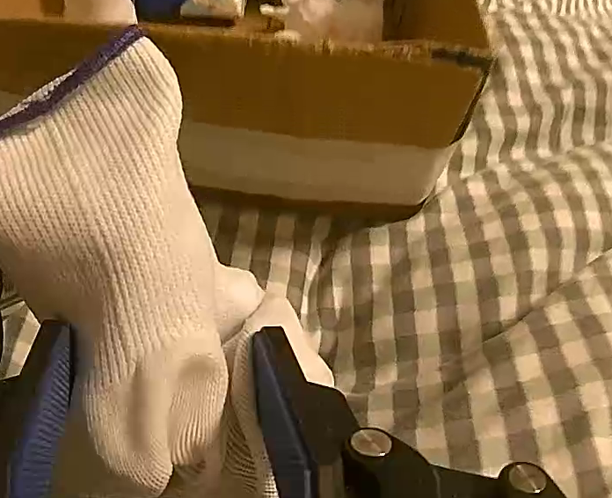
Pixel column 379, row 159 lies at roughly 22.9 cm from the camera.
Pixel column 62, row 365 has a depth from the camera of 9.9 cm.
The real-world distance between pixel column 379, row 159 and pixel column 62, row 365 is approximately 16.4 cm.
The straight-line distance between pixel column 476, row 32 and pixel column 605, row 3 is 41.4 cm.
